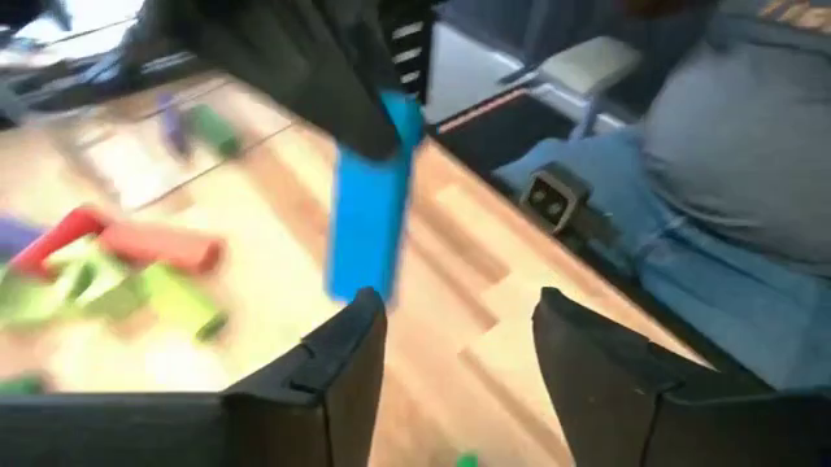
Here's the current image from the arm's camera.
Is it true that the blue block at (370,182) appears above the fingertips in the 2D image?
Yep.
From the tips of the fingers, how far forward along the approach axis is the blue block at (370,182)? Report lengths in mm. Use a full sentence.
Moving straight along its axis, the tool tip reaches the level of the blue block at (370,182) after 43 mm.
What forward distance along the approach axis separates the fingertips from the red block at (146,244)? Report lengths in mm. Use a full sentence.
The forward offset of the red block at (146,244) from the gripper's fingertips along the gripper's axis is 211 mm.
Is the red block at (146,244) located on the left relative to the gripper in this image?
yep
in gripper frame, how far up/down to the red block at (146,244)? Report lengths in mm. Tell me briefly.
Move the gripper 62 mm down.
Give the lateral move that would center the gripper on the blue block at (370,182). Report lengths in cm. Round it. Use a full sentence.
Laterally, the blue block at (370,182) lies away from the gripper tips by 3 cm left.
